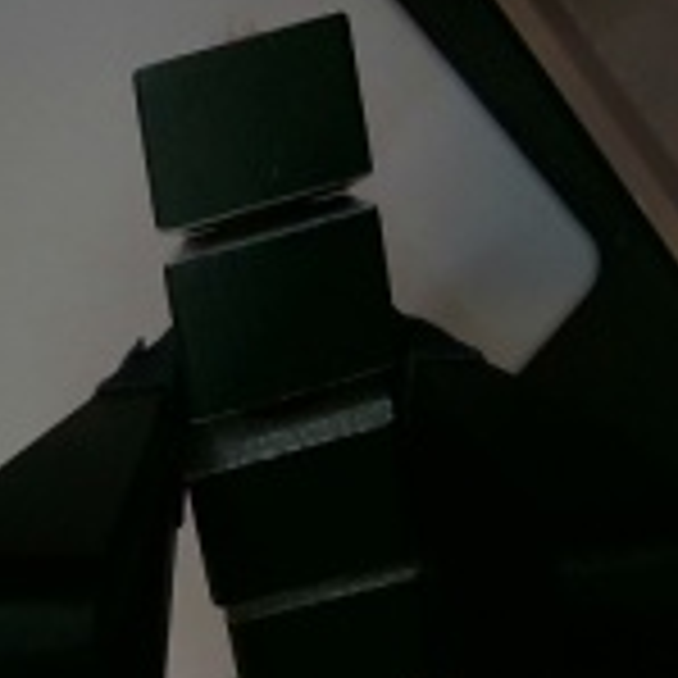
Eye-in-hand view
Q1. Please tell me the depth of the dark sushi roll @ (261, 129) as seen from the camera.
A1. The depth is 0.103 metres.

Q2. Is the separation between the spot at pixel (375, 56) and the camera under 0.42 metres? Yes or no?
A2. Yes

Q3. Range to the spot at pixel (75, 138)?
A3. Roughly 0.269 metres from the viewpoint.

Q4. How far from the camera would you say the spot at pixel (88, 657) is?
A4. Somewhere near 0.070 metres.

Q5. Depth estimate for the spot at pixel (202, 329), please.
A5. Roughly 0.104 metres from the viewpoint.

